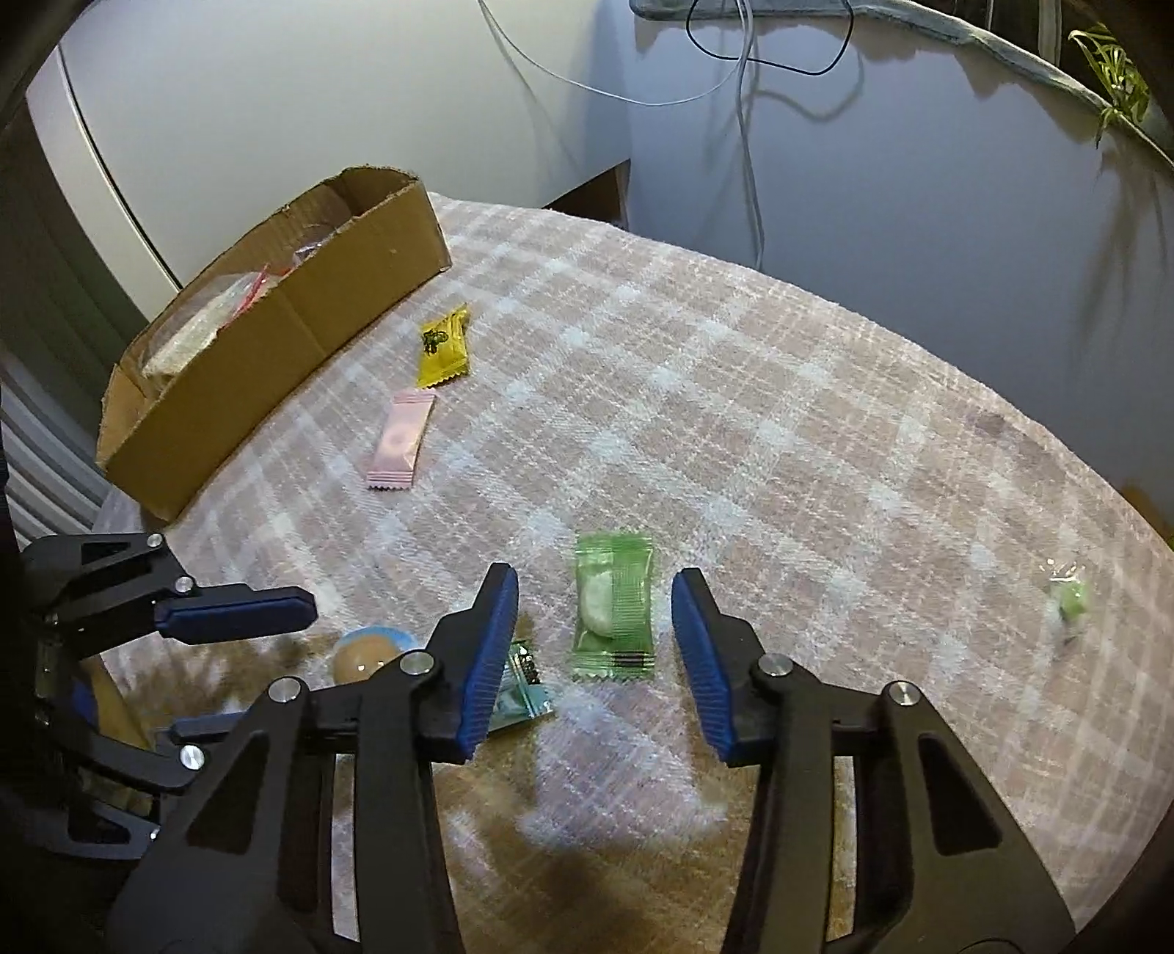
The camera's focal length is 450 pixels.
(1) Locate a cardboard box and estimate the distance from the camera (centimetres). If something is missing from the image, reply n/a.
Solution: (294, 323), 20 cm
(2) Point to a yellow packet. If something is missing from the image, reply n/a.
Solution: (442, 346)
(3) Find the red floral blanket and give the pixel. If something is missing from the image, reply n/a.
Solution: n/a
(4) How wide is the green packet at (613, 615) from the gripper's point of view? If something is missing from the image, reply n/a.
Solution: Approximately 2 cm.
